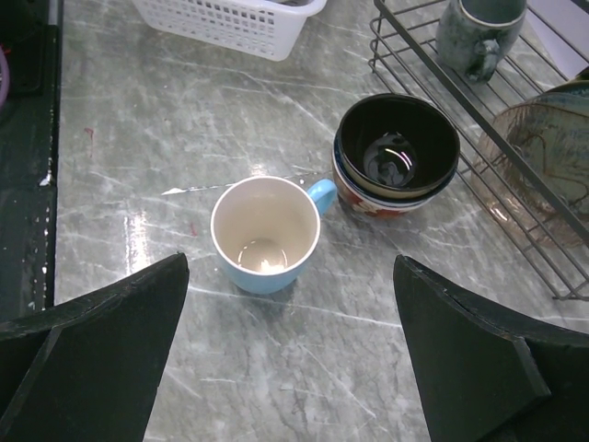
Does a leftward nudge carry the dark bowl at (396, 151) away from the centre or toward the centre of the image? -> Toward the centre
Which way should the camera turn, right or left, for the dark bowl at (396, 151) to still be visible after whatever is at the centre of the current view has left the frame? -> Right
